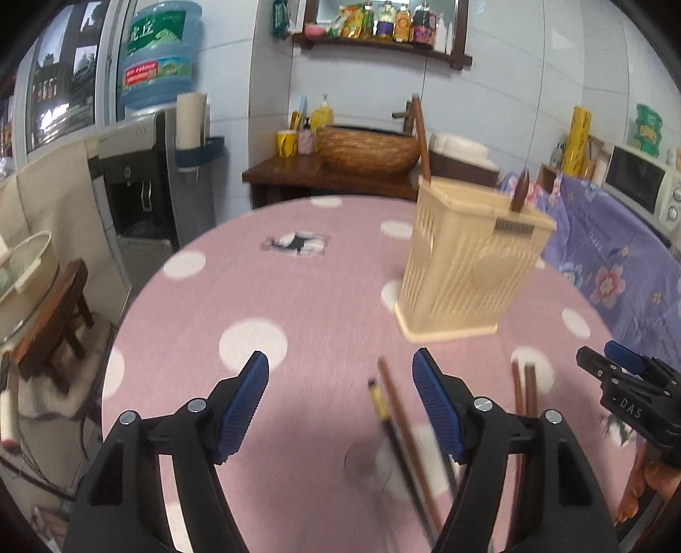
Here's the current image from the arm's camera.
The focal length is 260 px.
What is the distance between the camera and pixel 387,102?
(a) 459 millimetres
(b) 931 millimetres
b
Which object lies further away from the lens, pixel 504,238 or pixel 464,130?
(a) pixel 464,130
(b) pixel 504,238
a
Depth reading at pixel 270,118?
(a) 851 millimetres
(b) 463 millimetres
a
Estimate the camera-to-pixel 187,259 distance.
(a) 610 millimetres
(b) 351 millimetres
b
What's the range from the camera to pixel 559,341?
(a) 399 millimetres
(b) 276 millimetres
b
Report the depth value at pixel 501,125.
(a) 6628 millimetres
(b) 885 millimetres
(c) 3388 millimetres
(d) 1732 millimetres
b
